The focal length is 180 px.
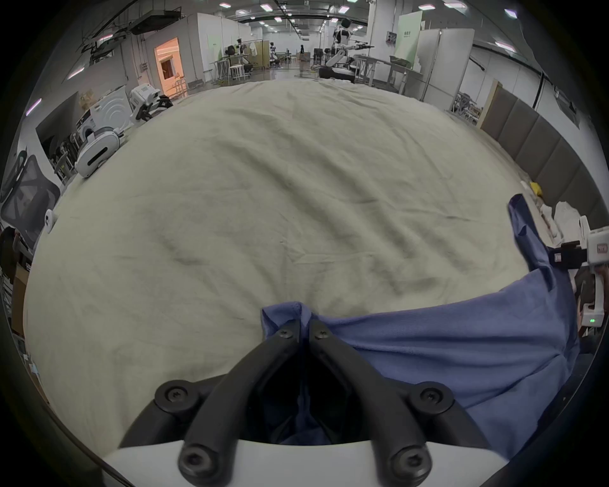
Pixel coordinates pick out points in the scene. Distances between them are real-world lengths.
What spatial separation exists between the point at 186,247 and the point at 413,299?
19.5 centimetres

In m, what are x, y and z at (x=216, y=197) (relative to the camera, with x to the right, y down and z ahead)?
(-0.092, -0.048, 0.168)

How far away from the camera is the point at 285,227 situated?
0.150 m

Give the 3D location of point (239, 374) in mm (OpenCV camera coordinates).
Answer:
(-26, 52, 56)

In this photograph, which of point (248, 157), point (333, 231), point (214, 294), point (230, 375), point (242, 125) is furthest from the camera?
point (242, 125)

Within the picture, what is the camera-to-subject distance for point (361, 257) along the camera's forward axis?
13.8 cm

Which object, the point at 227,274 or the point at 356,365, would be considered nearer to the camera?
the point at 356,365

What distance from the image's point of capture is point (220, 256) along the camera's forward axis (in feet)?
0.439

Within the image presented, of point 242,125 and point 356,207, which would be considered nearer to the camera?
point 356,207

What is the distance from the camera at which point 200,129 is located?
27.2 centimetres

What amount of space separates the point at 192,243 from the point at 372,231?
0.160 m

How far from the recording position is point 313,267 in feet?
0.436

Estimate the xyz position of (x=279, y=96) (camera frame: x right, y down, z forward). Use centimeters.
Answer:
(-6.8, -40.0, 38.0)

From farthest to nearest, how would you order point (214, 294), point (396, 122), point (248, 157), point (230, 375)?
point (396, 122) → point (248, 157) → point (214, 294) → point (230, 375)

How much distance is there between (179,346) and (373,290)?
15.1 centimetres

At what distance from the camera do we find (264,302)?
0.118m

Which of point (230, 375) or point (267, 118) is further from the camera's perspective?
point (267, 118)

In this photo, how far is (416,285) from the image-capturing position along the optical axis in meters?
0.127

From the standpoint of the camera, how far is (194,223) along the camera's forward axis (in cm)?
15.0

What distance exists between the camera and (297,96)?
1.259 feet

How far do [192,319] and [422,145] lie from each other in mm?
426

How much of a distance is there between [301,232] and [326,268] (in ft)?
0.120

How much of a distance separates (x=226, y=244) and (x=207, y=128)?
289 millimetres
